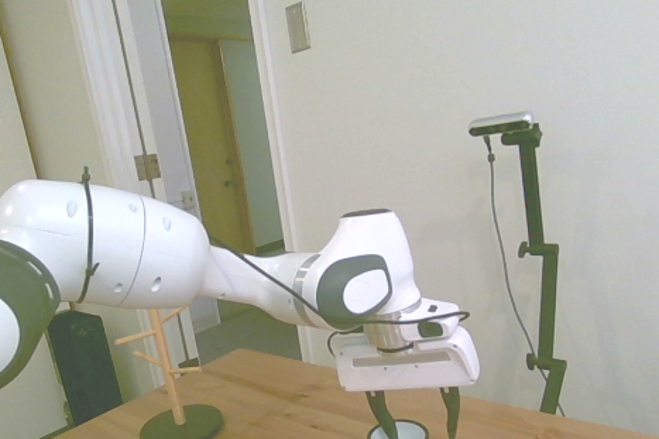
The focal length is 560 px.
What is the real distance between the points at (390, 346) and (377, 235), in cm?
14.9
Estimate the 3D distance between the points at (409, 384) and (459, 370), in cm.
7.4
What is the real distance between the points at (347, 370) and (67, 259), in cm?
44.1
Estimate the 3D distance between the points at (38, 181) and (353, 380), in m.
0.488
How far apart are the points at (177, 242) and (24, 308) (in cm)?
14.5
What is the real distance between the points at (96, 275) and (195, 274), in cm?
8.7
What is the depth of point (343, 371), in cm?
79.8
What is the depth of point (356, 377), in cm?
79.3
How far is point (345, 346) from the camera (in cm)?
78.3
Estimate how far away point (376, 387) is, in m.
0.787
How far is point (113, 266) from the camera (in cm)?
47.6
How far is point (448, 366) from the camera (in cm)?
73.1
